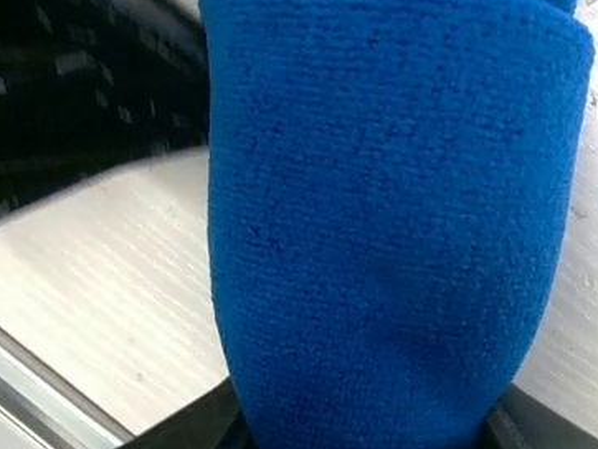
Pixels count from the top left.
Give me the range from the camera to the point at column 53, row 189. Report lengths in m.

~0.120 m.

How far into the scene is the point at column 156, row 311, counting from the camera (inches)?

~6.9 in.

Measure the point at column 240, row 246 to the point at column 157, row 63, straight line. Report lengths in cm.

~4.4 cm.

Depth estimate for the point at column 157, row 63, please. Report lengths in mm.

~116 mm.

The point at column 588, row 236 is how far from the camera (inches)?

~5.3 in.

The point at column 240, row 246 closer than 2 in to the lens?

No.

